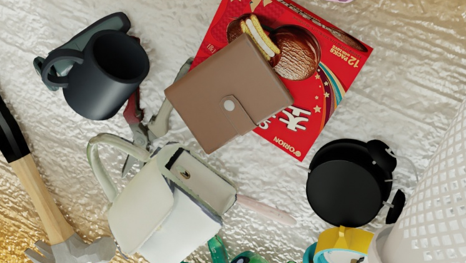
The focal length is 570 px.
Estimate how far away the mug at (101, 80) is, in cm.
62.5
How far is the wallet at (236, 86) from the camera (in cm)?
59.4
